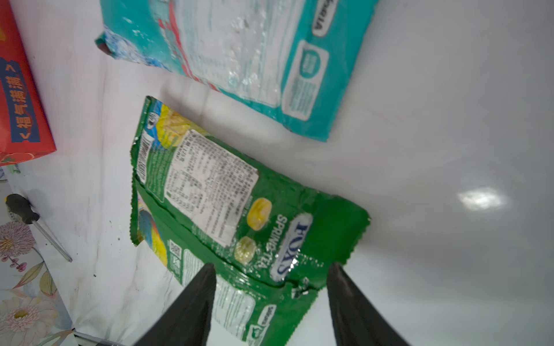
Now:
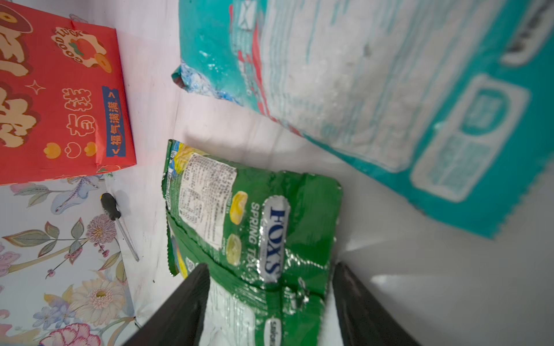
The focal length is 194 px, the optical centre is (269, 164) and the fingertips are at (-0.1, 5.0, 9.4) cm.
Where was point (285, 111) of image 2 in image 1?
[202, 70]
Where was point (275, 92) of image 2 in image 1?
[193, 55]
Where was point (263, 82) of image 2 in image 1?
[183, 47]
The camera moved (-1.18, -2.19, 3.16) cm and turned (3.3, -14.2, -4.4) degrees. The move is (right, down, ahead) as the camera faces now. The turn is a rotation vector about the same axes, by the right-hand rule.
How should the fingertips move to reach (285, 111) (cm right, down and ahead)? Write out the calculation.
Same point in image 1: (202, 70)
Lens distortion: small, but non-square pixels can throw off triangulation
Depth by eye: about 7.8 cm
Right of the camera = (x - centre x) * depth / focal length = (285 - 269) * 7.8 / 194 = 0.6 cm
Down from the camera = (y - centre y) * depth / focal length = (111 - 164) * 7.8 / 194 = -2.1 cm
From the fingertips = (right, down, depth) - fingertips = (0.6, -2.1, 7.8) - (-0.1, 5.0, 9.4) = (0.7, -7.1, -1.6) cm
Would closing now pinch that exact spot? no
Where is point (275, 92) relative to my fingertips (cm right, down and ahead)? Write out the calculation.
Same point in image 1: (193, 55)
Lens distortion: small
Without the rotation = (193, 55) rotated by (-3.3, 14.2, 4.4) degrees = (253, 72)
Parallax in x = 253 - 275 = -22 px
Pixels from centre = 253 - 269 = -16 px
Depth = (focal length * move right - pixels from centre * move ahead) / parallax = (194 * (-1.18) - (-16) * 3.16) / (-22) = (-228.92 - (-50.56)) / (-22) = -178.36 / (-22) = 8.1 cm
Right of the camera: about 0.3 cm
Down from the camera: about -2.8 cm
From the fingertips = (right, down, depth) - fingertips = (0.3, -2.8, 8.1) - (-0.1, 5.0, 9.4) = (0.4, -7.8, -1.3) cm
Would closing now pinch that exact spot? no
